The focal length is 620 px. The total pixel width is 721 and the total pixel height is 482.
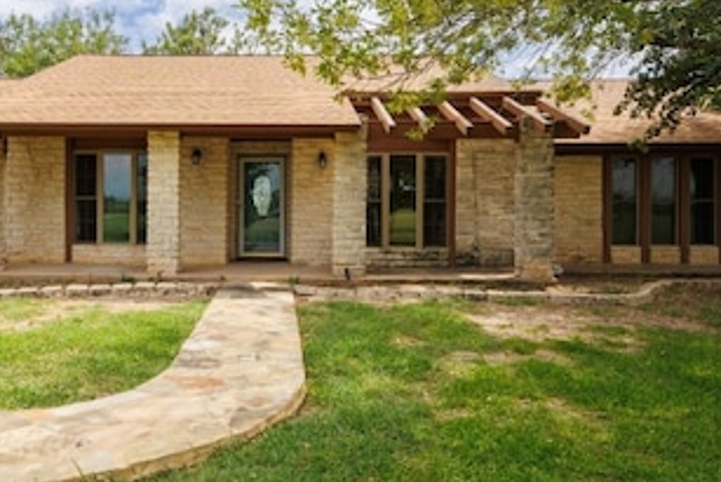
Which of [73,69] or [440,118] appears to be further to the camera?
[73,69]

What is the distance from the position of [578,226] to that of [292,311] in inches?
340

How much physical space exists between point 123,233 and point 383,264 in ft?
17.5

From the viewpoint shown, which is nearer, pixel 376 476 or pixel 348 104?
pixel 376 476

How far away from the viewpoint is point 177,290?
380 inches

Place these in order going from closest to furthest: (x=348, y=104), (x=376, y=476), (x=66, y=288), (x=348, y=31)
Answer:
(x=376, y=476)
(x=348, y=31)
(x=66, y=288)
(x=348, y=104)

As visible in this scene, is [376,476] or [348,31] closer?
[376,476]

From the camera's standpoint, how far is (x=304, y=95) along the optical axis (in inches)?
468

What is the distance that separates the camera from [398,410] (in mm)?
4687

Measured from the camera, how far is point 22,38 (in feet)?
85.6

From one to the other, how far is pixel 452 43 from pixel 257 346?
137 inches

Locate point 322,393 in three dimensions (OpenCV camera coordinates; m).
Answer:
(-0.34, 1.21, 5.02)

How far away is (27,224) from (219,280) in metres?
4.63

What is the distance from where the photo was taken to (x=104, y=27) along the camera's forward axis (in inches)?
1074

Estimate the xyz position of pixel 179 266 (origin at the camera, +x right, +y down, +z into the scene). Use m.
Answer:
(-3.37, 0.46, 11.05)

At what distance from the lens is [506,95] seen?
12303 mm

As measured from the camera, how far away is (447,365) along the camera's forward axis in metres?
6.14

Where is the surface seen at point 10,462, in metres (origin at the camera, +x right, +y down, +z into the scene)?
(-1.91, 1.20, 3.18)

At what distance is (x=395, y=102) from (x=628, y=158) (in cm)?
933

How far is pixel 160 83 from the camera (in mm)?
12444

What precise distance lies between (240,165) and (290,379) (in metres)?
8.08

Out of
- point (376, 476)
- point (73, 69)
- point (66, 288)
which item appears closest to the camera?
point (376, 476)

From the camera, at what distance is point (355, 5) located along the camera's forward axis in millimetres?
5675
